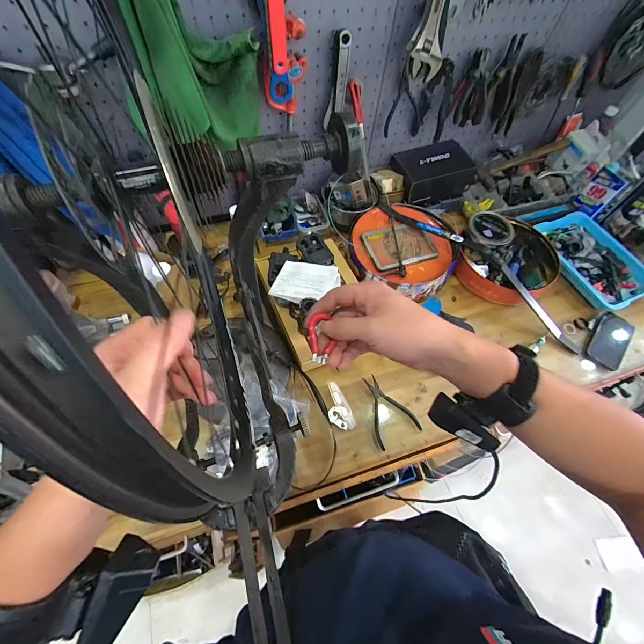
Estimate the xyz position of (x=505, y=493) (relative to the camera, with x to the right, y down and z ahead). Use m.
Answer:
(0.829, 0.776, 1.438)

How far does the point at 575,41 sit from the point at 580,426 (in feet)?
3.483

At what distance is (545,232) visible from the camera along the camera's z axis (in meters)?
0.975

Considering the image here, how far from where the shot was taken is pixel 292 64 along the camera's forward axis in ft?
2.155

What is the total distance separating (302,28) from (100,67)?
0.391 meters

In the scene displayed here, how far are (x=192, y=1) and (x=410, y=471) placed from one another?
1.137m

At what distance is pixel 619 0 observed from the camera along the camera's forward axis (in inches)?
29.16

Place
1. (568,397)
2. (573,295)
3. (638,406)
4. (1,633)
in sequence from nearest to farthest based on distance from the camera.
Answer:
(1,633) → (568,397) → (573,295) → (638,406)

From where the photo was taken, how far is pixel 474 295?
0.888m

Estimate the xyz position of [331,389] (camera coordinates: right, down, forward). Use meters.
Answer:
(0.022, 0.152, 0.719)

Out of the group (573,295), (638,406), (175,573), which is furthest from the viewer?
(638,406)

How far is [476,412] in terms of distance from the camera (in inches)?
12.19

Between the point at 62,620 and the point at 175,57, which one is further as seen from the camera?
the point at 175,57

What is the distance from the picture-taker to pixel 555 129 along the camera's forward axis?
1.007 meters

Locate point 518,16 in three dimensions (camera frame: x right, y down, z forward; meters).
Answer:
(0.443, -0.690, 0.718)

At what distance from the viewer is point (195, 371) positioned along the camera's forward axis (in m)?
0.262

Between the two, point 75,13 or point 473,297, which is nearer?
point 75,13

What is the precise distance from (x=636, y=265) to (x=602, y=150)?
1.246 feet

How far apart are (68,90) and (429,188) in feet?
2.858

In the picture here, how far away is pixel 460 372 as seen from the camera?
0.288m

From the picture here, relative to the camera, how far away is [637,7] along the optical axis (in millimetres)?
764

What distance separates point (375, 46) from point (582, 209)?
2.670 feet

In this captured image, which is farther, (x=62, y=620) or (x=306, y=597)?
(x=306, y=597)
